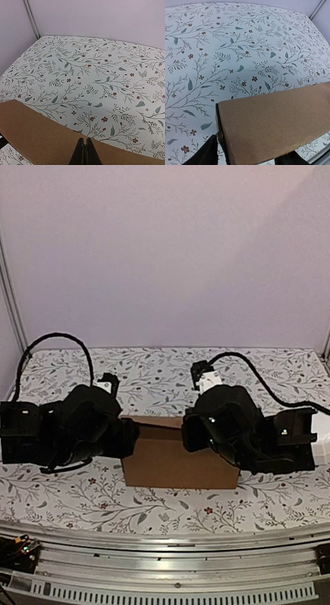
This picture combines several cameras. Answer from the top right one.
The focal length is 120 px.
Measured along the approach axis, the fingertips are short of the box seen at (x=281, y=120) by 0.9 centimeters.
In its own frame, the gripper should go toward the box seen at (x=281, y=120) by 3.0 centimeters to the right and 1.7 centimeters up.
